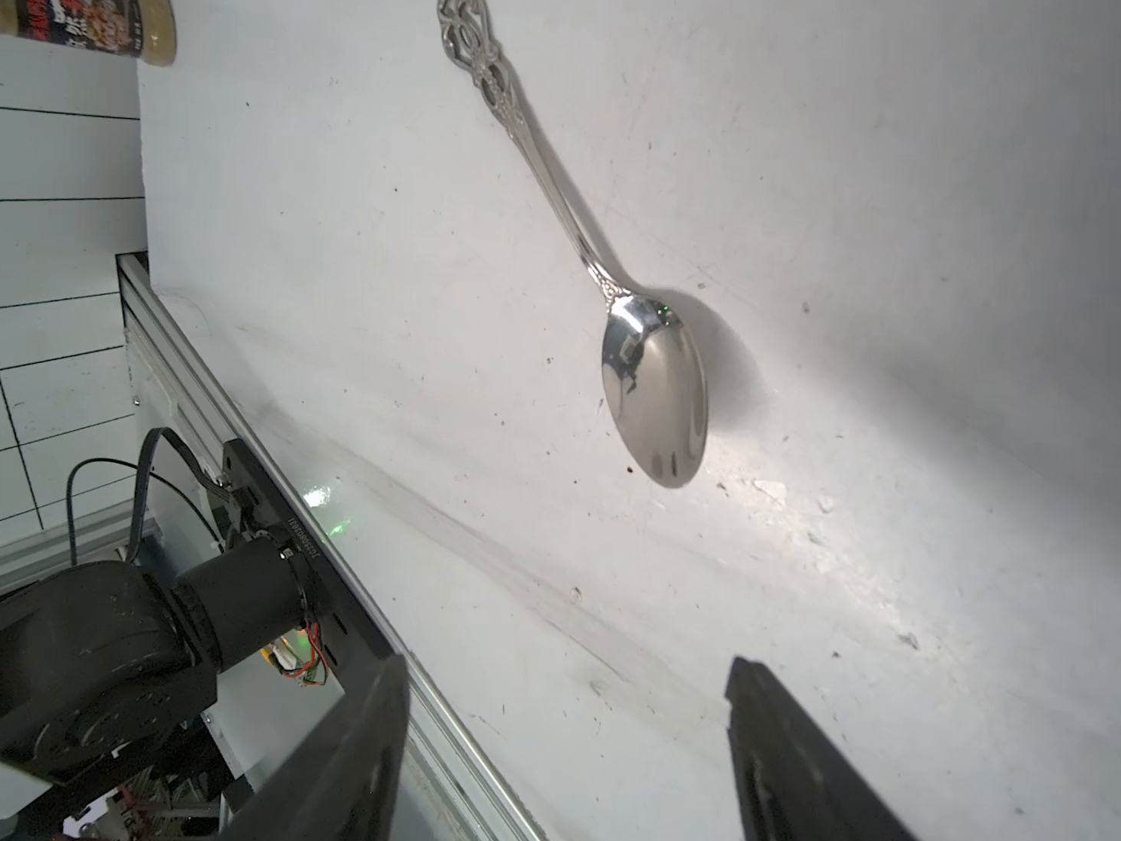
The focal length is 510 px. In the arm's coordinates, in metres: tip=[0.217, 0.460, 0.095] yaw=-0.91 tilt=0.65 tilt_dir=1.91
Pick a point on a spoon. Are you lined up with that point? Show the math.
Spoon: at (568, 218)
Where the gripper would land if lowered straight down: (721, 516)
Error right in the picture ≈ -0.053 m
Error up in the picture ≈ 0.082 m
Picture right, in the arm's axes = (cos(yaw), sin(yaw)) = (cos(-0.91), sin(-0.91)) = (0.614, -0.790)
Picture up, in the arm's axes = (-sin(yaw), cos(yaw)) = (0.790, 0.614)
Move = error right × picture right + error up × picture up = -0.053 × (0.614, -0.790) + 0.082 × (0.790, 0.614) = (0.032, 0.092) m
New position = tip + move = (0.217, 0.460) + (0.032, 0.092) = (0.249, 0.552) m
Distance to move = √(0.032² + 0.092²) = 0.097 m
Lined up (within 0.02 m)? 0.097 ≥ 0.02, so no
